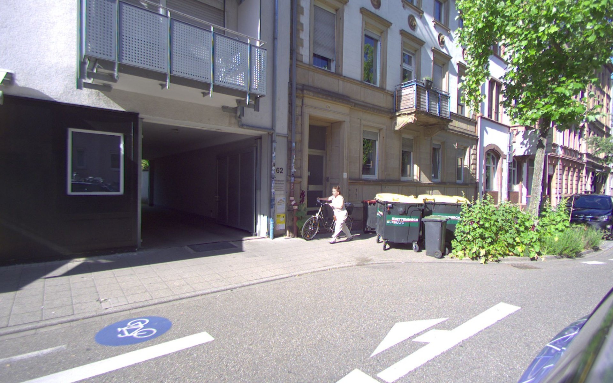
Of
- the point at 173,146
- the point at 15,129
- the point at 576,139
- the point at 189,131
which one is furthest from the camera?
the point at 576,139

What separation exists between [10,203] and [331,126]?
8.31m

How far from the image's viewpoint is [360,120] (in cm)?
1081

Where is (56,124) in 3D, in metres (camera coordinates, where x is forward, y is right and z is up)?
(5.68, -4.41, 1.10)

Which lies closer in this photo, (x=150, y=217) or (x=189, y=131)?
(x=189, y=131)

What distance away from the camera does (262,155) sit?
8.84 metres

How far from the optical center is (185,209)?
47.5 feet

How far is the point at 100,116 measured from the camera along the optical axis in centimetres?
619

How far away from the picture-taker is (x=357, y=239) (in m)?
8.86

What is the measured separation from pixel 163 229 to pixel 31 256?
4209 mm

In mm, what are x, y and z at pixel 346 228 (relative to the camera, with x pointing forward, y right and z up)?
(8778, 1214, -1092)

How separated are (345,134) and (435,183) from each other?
19.3ft

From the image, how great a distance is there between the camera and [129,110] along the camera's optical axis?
6.48 meters

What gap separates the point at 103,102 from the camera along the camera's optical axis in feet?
20.4

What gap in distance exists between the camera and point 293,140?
8.89m

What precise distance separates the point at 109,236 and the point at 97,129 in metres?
2.04

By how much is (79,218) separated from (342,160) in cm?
718

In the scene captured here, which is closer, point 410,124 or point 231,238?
point 231,238

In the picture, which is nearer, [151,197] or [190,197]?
[190,197]

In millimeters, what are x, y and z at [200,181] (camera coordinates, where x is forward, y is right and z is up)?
(12947, -4150, 248)

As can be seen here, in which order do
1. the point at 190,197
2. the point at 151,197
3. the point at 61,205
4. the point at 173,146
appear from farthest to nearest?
1. the point at 151,197
2. the point at 173,146
3. the point at 190,197
4. the point at 61,205

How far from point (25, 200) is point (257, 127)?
4878mm

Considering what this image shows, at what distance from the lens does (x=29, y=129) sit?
5474 mm
